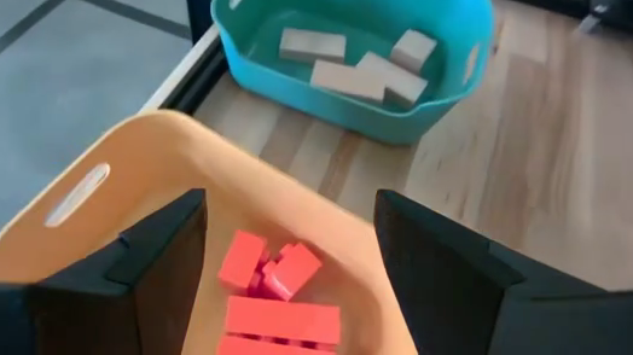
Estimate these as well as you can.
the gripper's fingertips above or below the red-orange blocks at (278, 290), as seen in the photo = above
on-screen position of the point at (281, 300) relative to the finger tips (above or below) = below
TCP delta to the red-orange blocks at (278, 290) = 0 centimeters to the left / 11 centimeters down / 9 centimeters forward
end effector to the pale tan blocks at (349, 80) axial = 22 centimeters
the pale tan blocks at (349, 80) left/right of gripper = right
